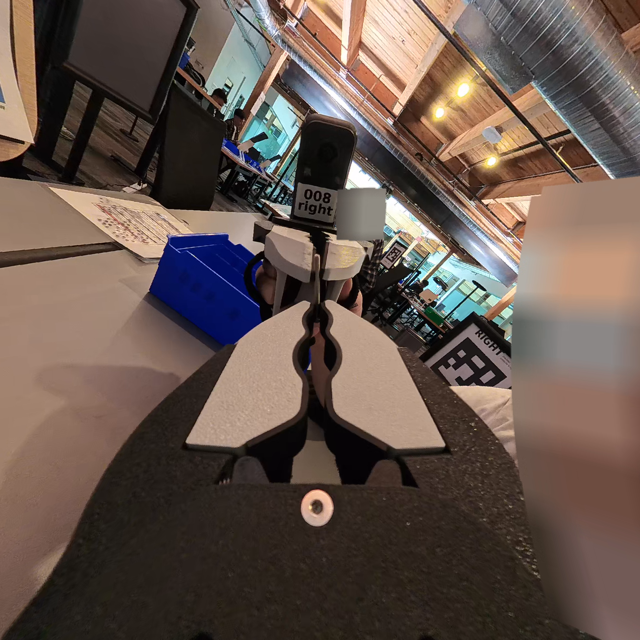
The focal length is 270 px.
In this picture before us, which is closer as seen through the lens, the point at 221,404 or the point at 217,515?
the point at 217,515

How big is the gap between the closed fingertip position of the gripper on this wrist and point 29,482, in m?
0.243

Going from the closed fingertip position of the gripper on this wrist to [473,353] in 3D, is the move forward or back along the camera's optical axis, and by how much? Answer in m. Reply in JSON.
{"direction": "forward", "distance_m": 0.652}

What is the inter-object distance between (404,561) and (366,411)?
3.2 cm

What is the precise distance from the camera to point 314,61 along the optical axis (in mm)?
4646

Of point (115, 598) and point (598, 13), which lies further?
point (598, 13)

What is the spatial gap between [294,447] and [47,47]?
1.662 meters

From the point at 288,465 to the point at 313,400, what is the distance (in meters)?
0.132

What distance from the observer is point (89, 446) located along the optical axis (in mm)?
229

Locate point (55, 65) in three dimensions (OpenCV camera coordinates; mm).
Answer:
(-559, -536, 567)

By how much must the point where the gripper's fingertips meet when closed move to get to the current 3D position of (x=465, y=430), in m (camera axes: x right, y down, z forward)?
(0.038, 0.036, -0.076)

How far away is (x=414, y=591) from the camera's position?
0.040 metres

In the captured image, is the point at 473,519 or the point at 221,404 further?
the point at 221,404

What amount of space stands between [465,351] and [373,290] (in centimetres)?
163.6

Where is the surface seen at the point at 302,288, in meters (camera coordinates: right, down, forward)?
(-0.011, -0.020, 0.176)

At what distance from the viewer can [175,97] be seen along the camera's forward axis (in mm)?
947

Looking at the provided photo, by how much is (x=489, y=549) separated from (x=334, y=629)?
0.091 feet

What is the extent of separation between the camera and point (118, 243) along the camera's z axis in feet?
1.560

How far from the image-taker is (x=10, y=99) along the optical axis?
225 mm

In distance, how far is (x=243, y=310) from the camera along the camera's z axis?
0.412 m

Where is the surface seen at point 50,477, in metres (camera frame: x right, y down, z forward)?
(-0.200, 0.117, 0.199)

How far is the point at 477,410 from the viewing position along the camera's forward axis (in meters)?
0.393

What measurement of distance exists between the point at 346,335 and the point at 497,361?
816 mm

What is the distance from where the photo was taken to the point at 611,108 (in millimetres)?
1820

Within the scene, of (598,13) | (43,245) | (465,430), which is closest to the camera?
(465,430)

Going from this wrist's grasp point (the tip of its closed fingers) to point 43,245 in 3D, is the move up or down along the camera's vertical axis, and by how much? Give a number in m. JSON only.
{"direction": "up", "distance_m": 0.093}

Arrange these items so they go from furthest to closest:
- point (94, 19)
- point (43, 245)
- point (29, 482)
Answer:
point (94, 19) → point (43, 245) → point (29, 482)
